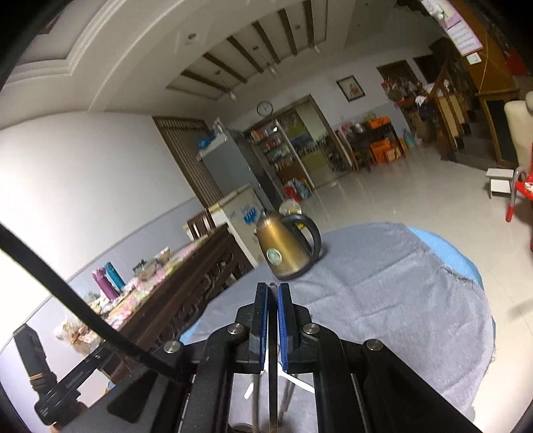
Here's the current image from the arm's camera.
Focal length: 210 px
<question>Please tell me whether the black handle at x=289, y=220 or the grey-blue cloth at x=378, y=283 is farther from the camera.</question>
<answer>black handle</answer>
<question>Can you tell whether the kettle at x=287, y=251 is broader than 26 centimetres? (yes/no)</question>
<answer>No.</answer>
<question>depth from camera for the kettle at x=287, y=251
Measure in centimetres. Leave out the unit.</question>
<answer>62.2</answer>
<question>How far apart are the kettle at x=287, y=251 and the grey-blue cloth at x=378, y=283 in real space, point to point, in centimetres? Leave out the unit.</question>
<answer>29.0</answer>
